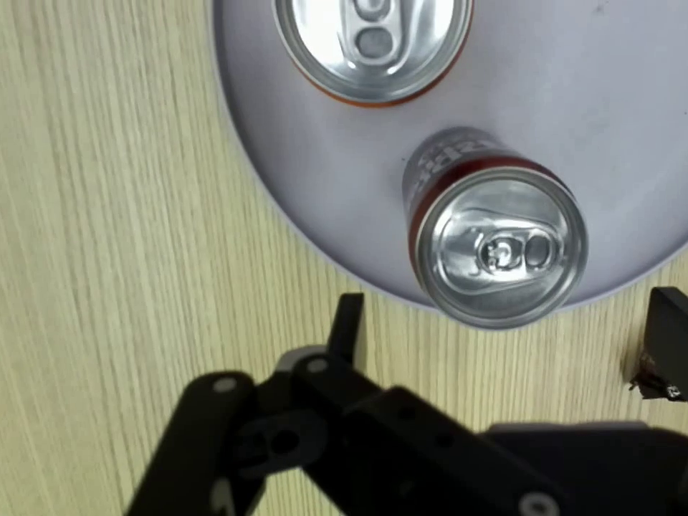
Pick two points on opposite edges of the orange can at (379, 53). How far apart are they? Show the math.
True size ≈ 4.8 cm
Edge pixels: (288, 53), (459, 53)
Size in the image = 459 - 288 = 171 px
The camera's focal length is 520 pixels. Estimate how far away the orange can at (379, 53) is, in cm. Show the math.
Depth = focal length × true size / size in the image = 520 × 4.8 / 171 = 14.6 cm
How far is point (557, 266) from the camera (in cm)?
16.6
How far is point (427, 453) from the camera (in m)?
0.079
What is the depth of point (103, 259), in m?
0.267
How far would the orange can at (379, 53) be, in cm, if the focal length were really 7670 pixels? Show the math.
Depth = focal length × true size / size in the image = 7670 × 4.8 / 171 = 215.3 cm
